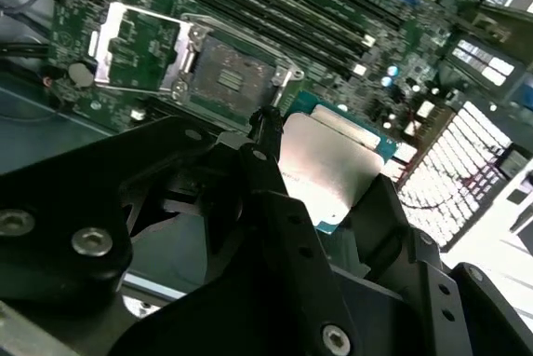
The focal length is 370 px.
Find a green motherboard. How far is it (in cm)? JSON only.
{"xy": [211, 42], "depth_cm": 28.6}
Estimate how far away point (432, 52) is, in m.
0.286
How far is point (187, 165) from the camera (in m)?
0.104
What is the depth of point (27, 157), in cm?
26.3
